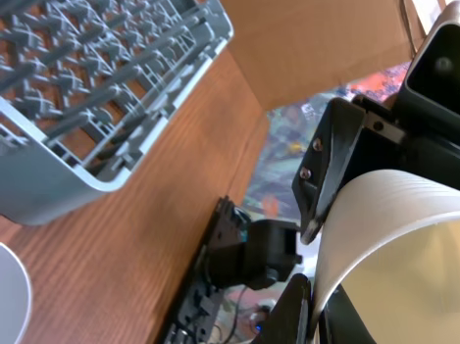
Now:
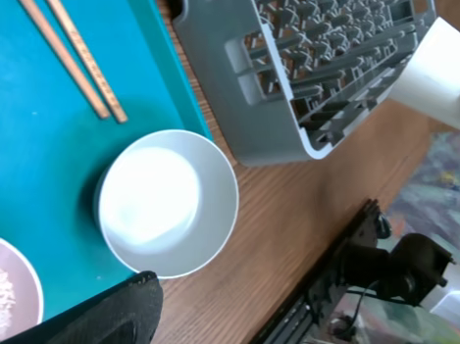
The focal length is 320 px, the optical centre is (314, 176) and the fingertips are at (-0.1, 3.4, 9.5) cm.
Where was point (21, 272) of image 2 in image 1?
out of view
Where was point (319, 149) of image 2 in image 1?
[111, 179]
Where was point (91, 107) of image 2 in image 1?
out of view
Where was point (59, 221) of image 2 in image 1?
out of view
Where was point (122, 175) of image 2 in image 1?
out of view
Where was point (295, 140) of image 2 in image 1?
[75, 180]
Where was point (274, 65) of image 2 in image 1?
[0, 112]
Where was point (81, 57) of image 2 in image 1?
out of view
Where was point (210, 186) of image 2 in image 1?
out of view
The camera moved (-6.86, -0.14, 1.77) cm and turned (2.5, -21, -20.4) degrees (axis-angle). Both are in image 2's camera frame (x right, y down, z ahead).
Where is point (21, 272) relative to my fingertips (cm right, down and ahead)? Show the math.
Same point in image 1: out of view, so can't triangulate
Depth ≈ 18.7 cm
Right of the camera ≈ -17.4 cm
Down from the camera ≈ 5.7 cm
Offset = (right, down, depth) − fingertips = (-17.4, 5.7, 18.7) − (-0.1, 3.4, 9.5) = (-17.3, 2.3, 9.2) cm
Between the fingers? no
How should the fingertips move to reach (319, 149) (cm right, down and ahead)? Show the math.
Same point in image 1: (111, 179)
Lens distortion: small
With the camera's turn undone = (111, 179) rotated by (-2.5, 21, 20.4) degrees = (255, 149)
Shift in x = 255 − 319 = -64 px
Pixels from centre = 255 − 314 = -59 px
Depth = (focal length × move right − pixels from centre × move ahead) ÷ shift = (320 × (-6.86) − (-59) × 1.77) ÷ (-64) = (-2195.2 − (-104.43)) ÷ (-64) = -2090.77 ÷ (-64) = 32.7 cm
Right of the camera = (x − centre x) × depth ÷ focal length = (319 − 314) × 32.7 ÷ 320 = 0.5 cm
Down from the camera = (y − centre y) × depth ÷ focal length = (149 − 176) × 32.7 ÷ 320 = -2.8 cm
Offset = (right, down, depth) − fingertips = (0.5, -2.8, 32.7) − (-0.1, 3.4, 9.5) = (0.6, -6.2, 23.2) cm
Between the fingers? no
